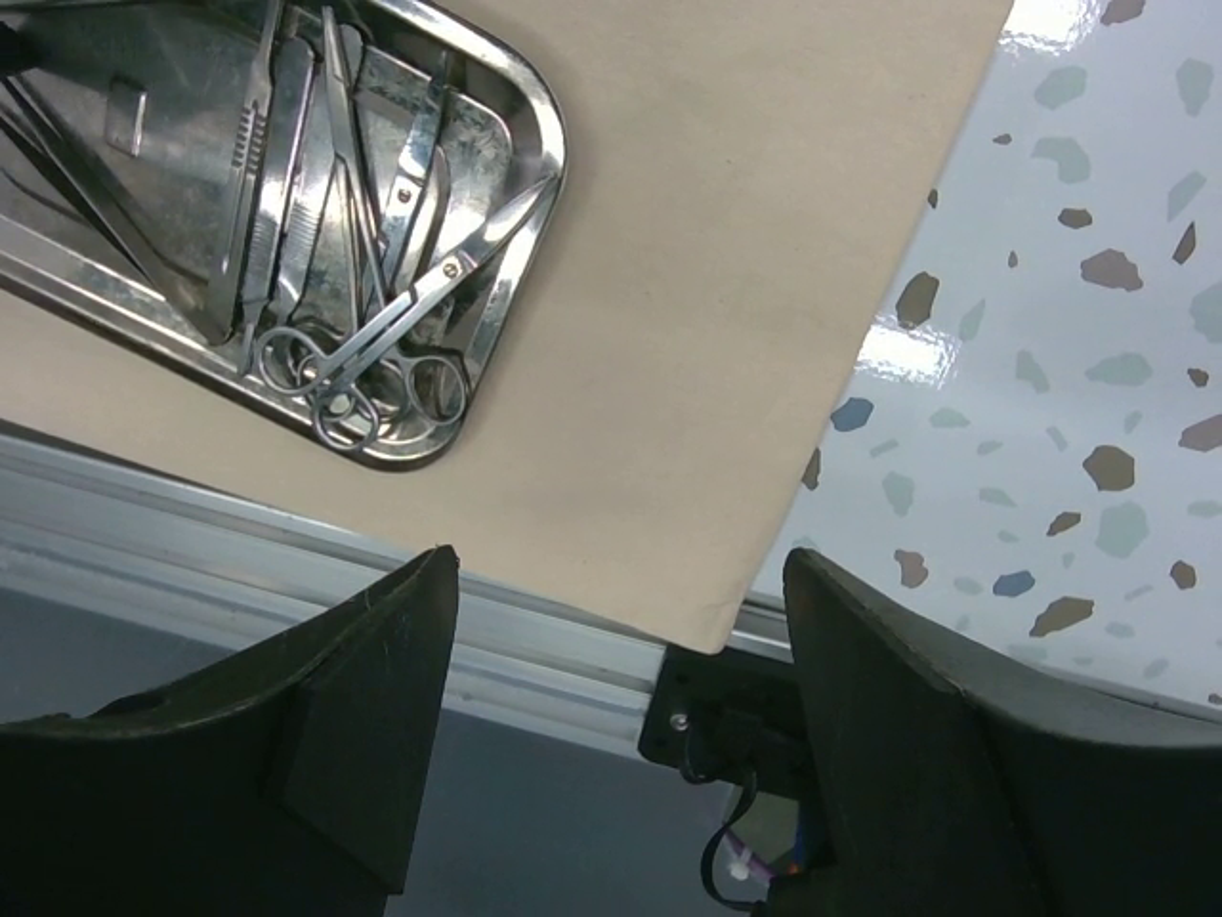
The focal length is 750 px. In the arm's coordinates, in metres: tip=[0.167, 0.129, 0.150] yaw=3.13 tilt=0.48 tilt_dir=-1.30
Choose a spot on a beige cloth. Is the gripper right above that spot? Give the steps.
Beige cloth: at (757, 144)
Spot straight below the gripper: (678, 365)
Offset right in the image ≈ 0.024 m
Offset up in the image ≈ 0.075 m
Image right, in the arm's axes = (cos(yaw), sin(yaw)) = (cos(3.13), sin(3.13)) = (-1.000, 0.012)
Image up, in the arm's axes = (-sin(yaw), cos(yaw)) = (-0.012, -1.000)
Move = offset right × image right + offset up × image up = 0.024 × (-1.000, 0.012) + 0.075 × (-0.012, -1.000) = (-0.025, -0.075) m
Goal = tip + move = (0.167, 0.129) + (-0.025, -0.075) = (0.142, 0.054) m
Distance to move = √((-0.025)² + (-0.075)²) = 0.079 m
Lined up (within 0.02 m)? 0.079 ≥ 0.02, so no
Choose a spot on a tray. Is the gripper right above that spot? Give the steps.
Tray: at (188, 56)
Spot straight below the gripper: (678, 365)
Offset right in the image ≈ -0.168 m
Offset up in the image ≈ 0.104 m
Image right, in the arm's axes = (cos(yaw), sin(yaw)) = (cos(3.13), sin(3.13)) = (-1.000, 0.012)
Image up, in the arm's axes = (-sin(yaw), cos(yaw)) = (-0.012, -1.000)
Move = offset right × image right + offset up × image up = -0.168 × (-1.000, 0.012) + 0.104 × (-0.012, -1.000) = (0.167, -0.106) m
Goal = tip + move = (0.167, 0.129) + (0.167, -0.106) = (0.334, 0.023) m
Distance to move = √(0.167² + (-0.106)²) = 0.198 m
Lined up (within 0.02 m)? 0.198 ≥ 0.02, so no
